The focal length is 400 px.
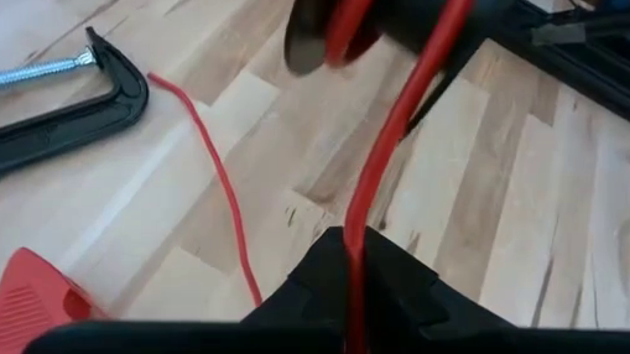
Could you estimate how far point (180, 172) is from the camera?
0.294 meters

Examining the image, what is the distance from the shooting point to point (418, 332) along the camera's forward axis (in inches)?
2.20

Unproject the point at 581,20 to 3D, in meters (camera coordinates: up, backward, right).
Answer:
(0.162, -0.419, 0.275)

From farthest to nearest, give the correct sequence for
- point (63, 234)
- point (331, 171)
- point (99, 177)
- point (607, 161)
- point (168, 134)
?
point (607, 161) → point (331, 171) → point (168, 134) → point (99, 177) → point (63, 234)

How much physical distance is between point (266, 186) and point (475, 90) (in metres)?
0.254

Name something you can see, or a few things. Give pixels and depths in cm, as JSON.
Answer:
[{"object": "clamp", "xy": [15, 136], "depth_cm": 26.0}]

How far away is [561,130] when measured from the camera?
432 millimetres

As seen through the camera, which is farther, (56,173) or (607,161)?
(607,161)

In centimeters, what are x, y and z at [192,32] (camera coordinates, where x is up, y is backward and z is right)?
(12.9, -35.4, -11.0)

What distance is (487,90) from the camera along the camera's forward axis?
1.403ft

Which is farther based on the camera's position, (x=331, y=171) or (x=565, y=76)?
(x=565, y=76)

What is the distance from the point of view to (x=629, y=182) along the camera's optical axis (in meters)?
0.426

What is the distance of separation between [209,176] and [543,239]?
0.295 metres

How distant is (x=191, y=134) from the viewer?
0.310 metres

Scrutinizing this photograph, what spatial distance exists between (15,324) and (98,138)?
14.4 centimetres

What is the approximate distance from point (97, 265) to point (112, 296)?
2.3 centimetres

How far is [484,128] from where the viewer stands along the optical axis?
402mm

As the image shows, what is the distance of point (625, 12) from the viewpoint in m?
0.399
